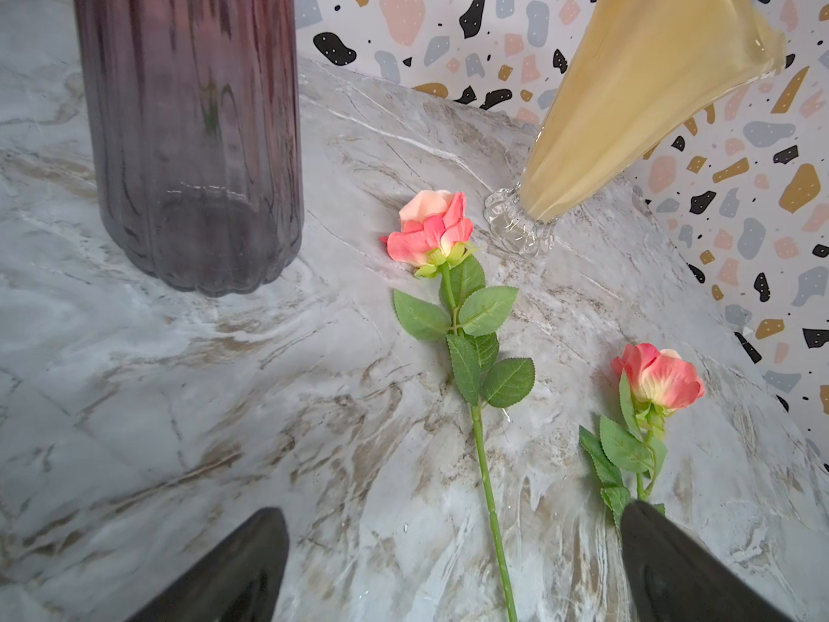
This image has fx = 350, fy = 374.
Query: If the photo were cut along a vertical line running between the pink rose seen at 663,381 and the purple vase seen at 187,66, which piece would hold the purple vase seen at 187,66, the left or right one?
a) right
b) left
Result: b
Query: If this photo were rotated a quarter turn counterclockwise, would the pink rose seen at 663,381 end up below or above the purple vase seen at 187,66?
a) below
b) above
Result: b
Query: Nudging the creamy yellow vase seen at 663,55 sideways with fingers on its left side in the camera's view: toward the gripper or away from the gripper?
a) away from the gripper
b) toward the gripper
Result: a
Query: Which side of centre would the creamy yellow vase seen at 663,55 appear on in a copy of this photo wrongly mirrored left-to-right twice, right or left?
a) right
b) left
Result: a
